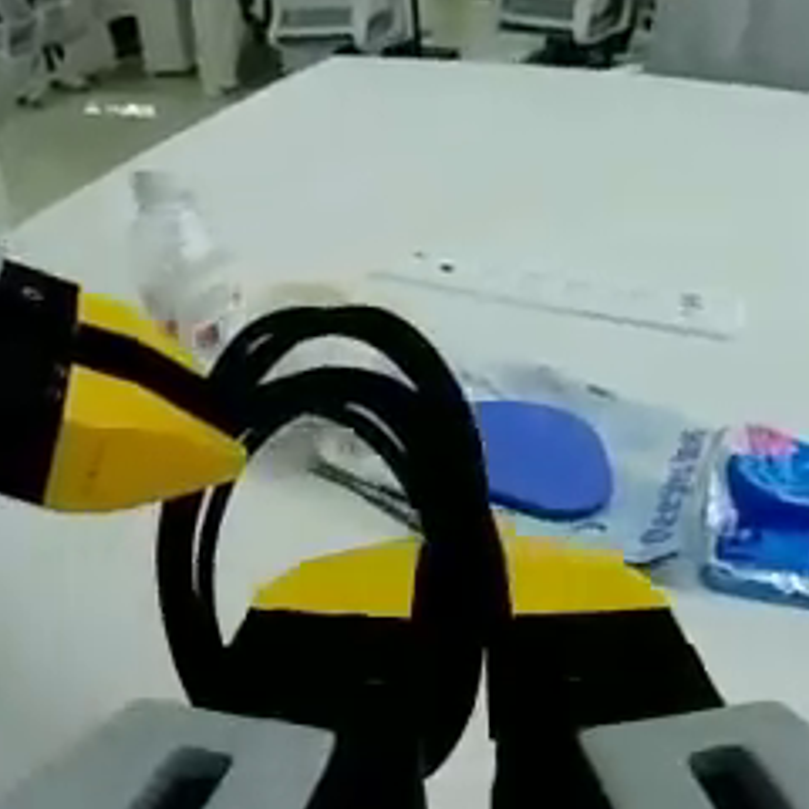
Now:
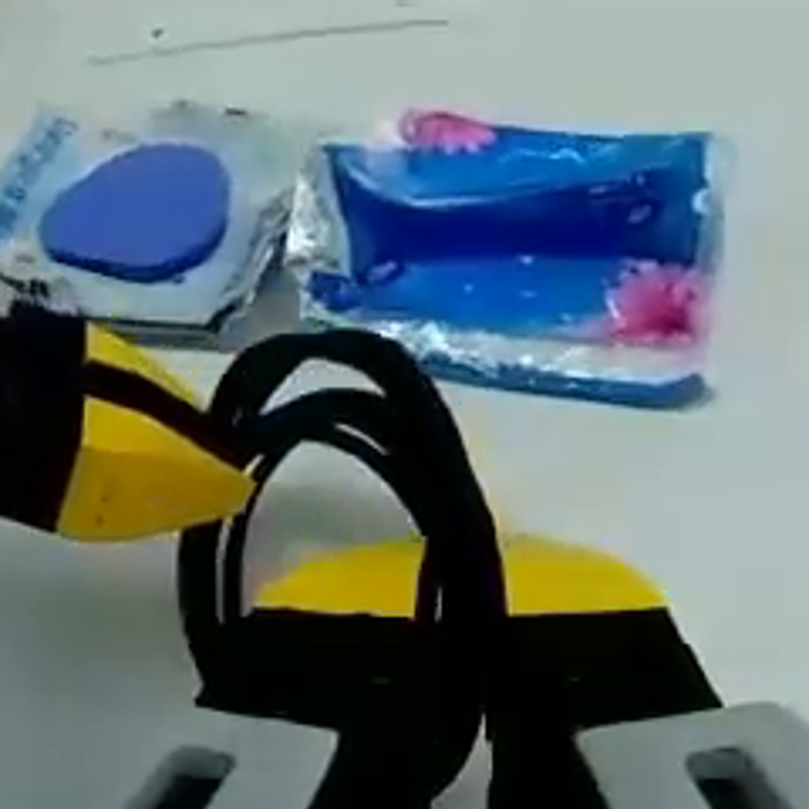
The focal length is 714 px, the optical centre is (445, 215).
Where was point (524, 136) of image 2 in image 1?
out of view
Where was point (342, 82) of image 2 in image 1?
[659, 374]
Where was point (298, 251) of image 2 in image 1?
[712, 522]
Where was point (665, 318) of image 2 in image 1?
out of view
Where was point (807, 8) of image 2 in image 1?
out of view
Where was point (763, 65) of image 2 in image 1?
out of view
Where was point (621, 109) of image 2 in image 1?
out of view
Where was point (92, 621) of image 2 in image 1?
hidden
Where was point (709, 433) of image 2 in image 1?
out of view
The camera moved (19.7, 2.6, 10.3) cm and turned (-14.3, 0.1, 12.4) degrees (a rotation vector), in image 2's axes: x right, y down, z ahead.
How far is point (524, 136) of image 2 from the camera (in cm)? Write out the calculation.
Same point in image 1: out of view, so can't triangulate
Depth ≈ 27.3 cm
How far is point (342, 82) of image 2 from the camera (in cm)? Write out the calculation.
Same point in image 1: (659, 374)
Lens distortion: too large to triangulate
Depth ≈ 34.8 cm
